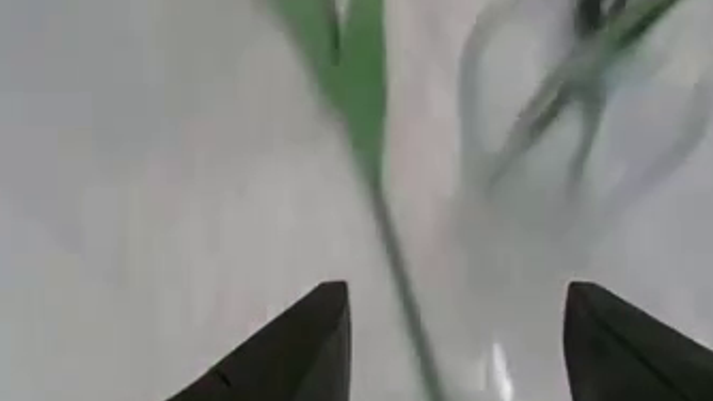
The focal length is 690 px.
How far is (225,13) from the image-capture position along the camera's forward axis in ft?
0.981

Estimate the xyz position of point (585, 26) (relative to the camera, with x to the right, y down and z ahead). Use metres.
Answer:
(0.100, -0.076, 0.294)

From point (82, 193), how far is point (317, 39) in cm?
11.1

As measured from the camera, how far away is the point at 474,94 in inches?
11.00

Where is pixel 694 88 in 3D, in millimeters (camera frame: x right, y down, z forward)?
(141, -47, 280)

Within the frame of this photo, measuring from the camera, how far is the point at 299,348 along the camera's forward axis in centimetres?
7.9

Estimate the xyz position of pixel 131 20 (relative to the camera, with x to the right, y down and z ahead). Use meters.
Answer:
(-0.095, -0.077, 0.298)

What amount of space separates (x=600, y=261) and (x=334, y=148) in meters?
0.109

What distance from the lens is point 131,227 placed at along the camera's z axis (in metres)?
0.256

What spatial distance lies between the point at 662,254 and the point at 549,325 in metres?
0.052

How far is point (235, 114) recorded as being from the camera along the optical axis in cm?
27.7

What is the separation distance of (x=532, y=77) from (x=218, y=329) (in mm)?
159

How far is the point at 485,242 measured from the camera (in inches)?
9.90

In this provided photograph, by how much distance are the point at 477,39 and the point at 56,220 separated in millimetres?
181

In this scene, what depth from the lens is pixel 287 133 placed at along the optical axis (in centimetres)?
27.2

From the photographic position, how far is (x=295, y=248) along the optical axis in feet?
0.823

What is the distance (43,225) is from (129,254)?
3.5cm

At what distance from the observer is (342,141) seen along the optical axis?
0.270 m
